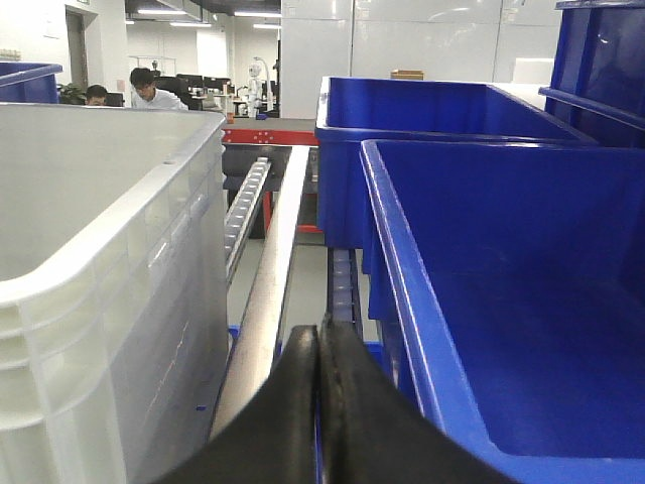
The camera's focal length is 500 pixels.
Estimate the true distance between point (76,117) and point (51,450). 29.7 cm
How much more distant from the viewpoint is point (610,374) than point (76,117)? 6.2 cm
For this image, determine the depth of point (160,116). 40.1 cm
